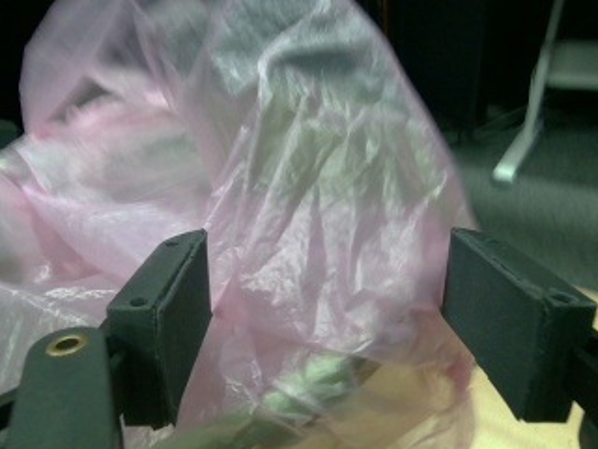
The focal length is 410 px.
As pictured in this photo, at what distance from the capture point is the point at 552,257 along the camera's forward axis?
1.208 metres

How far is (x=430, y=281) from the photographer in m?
0.116

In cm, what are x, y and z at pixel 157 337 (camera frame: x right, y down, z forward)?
(-2.4, 1.9, 6.8)

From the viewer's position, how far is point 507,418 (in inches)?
10.40

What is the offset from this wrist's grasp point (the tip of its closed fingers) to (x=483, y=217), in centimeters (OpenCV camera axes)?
(61.6, -2.9, 127.2)

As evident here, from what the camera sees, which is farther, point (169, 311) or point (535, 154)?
point (535, 154)

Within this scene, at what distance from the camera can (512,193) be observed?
1.458 metres

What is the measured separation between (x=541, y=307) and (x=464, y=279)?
0.084 feet

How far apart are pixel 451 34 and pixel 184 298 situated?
1678mm

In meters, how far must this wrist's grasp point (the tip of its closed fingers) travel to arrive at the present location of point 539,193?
1.573

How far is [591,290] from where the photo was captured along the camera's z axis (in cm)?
110.1

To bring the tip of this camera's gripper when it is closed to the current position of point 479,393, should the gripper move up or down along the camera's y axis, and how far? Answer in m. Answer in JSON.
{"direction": "down", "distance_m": 0.109}

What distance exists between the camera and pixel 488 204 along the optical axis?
1.431 meters

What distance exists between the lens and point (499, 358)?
3.28 inches

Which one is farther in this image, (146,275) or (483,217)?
(483,217)

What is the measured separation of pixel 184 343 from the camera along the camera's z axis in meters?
0.081

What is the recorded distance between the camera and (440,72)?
5.298 feet

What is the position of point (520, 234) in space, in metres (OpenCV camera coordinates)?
(0.702, 0.033, 1.298)

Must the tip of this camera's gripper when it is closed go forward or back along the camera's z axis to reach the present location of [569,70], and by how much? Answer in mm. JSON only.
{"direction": "forward", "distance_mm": 1397}

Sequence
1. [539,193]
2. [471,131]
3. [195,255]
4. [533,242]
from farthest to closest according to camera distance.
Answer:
1. [471,131]
2. [539,193]
3. [533,242]
4. [195,255]

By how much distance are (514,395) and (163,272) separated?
0.072m

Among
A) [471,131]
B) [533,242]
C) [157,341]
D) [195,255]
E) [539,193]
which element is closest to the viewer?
[157,341]

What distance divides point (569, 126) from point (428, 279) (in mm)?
2029

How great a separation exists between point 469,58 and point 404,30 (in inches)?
14.22

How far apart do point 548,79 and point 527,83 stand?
9.8 cm

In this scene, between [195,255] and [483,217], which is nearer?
[195,255]

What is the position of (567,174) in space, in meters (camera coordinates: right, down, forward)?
(0.984, -0.182, 1.502)
